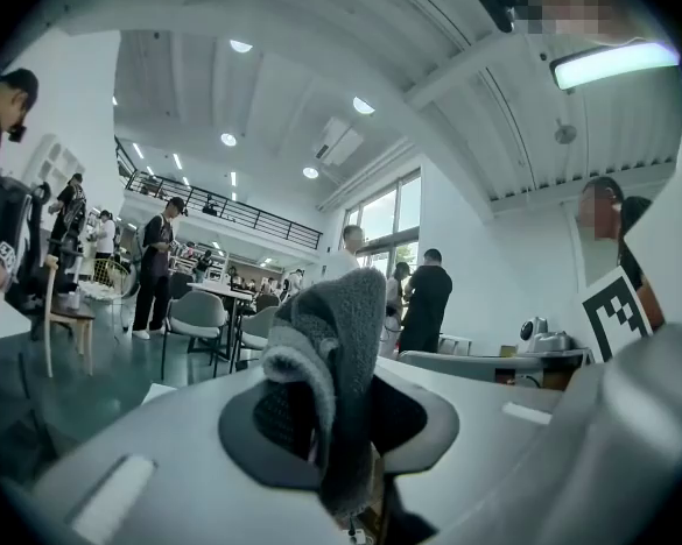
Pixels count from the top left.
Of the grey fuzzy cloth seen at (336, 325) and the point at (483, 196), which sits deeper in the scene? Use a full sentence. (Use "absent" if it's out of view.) When the grey fuzzy cloth seen at (336, 325) and the point at (483, 196) are compared by camera distance, the farther is the point at (483, 196).
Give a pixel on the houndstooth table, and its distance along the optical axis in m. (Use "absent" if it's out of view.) absent
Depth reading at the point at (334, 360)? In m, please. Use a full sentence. The depth at the point at (334, 360) is 0.08 m.
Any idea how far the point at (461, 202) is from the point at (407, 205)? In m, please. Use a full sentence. distance from the point at (461, 202) to the point at (407, 205) is roughly 1.69 m
